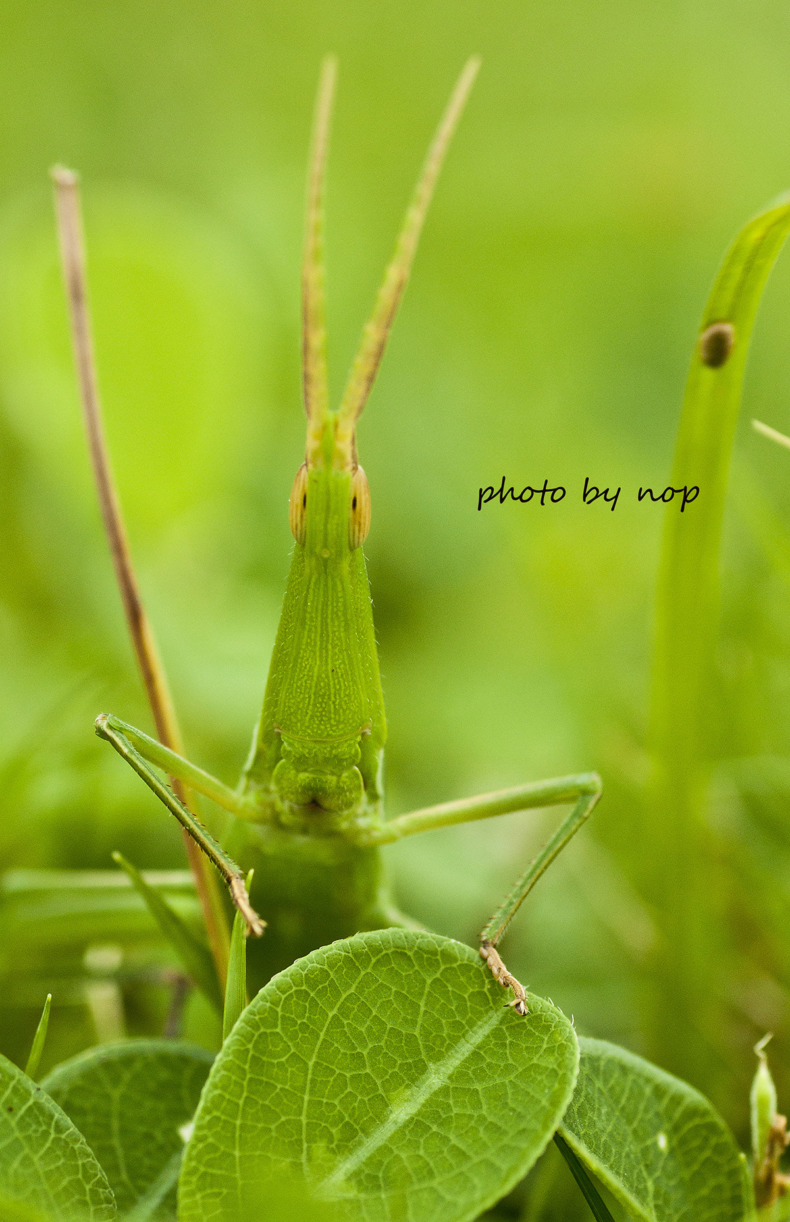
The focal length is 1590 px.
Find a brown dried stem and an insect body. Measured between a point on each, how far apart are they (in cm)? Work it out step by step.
Brown dried stem: pixel (120, 539), depth ~ 5.6 cm
Insect body: pixel (327, 670), depth ~ 5.7 cm
Gap across the image ~ 0.9 cm
Depth gap = 5.7 - 5.6 = 0.1 cm
Distance = sqrt(gap across the image**2 + depth gap**2) = sqrt(0.9**2 + 0.1**2) = 0.9 cm
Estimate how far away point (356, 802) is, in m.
0.060
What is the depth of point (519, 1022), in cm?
4.5
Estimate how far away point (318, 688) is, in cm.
5.7
